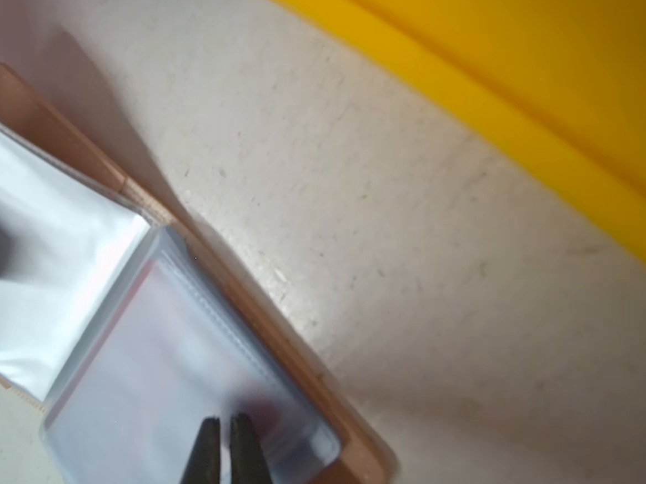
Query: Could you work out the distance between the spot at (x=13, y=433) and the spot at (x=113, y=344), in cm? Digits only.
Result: 10.3
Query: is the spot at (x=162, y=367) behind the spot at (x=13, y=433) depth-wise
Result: no
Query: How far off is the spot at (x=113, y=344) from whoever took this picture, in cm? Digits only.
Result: 10.6
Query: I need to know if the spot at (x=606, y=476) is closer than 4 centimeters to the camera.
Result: no
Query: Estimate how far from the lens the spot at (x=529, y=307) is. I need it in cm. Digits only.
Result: 8.6
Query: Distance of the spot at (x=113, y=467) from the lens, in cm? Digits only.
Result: 11.0
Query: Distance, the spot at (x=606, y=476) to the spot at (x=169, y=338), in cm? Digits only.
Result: 9.6
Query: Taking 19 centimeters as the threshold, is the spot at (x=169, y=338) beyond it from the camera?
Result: no
